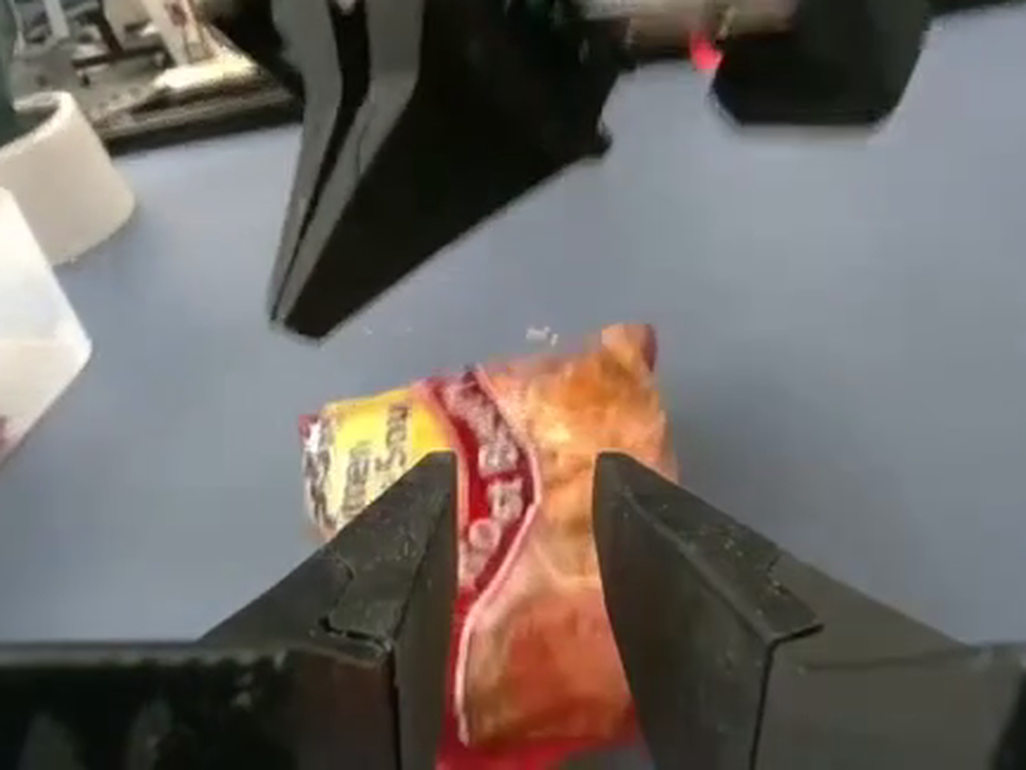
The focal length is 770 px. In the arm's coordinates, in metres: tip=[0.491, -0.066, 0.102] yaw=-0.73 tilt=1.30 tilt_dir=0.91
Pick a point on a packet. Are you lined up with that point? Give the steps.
Packet: at (508, 451)
Where the gripper would land, going straight down: (575, 675)
Error right in the picture ≈ -0.007 m
Error up in the picture ≈ 0.042 m
Picture right, in the arm's axes = (cos(yaw), sin(yaw)) = (cos(-0.73), sin(-0.73)) = (0.745, -0.667)
Picture up, in the arm's axes = (-sin(yaw), cos(yaw)) = (0.667, 0.745)
Move = error right * picture right + error up * picture up = -0.007 * (0.745, -0.667) + 0.042 * (0.667, 0.745) = (0.023, 0.036) m
New position = tip + move = (0.491, -0.066) + (0.023, 0.036) = (0.514, -0.030) m
Length of the move = sqrt(0.023^2 + 0.036^2) = 0.043 m
Lined up (within 0.02 m)? 0.043 >= 0.02, so no
